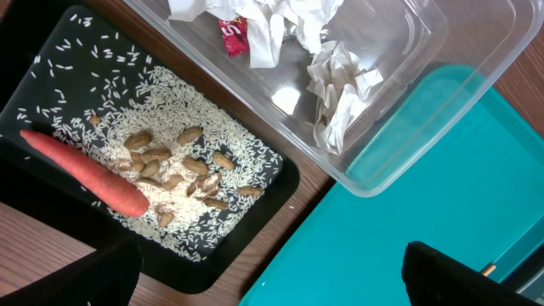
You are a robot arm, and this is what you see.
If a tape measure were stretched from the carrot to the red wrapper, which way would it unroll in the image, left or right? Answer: right
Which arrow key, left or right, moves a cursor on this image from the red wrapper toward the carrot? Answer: left
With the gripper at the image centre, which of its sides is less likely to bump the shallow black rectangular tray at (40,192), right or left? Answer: right
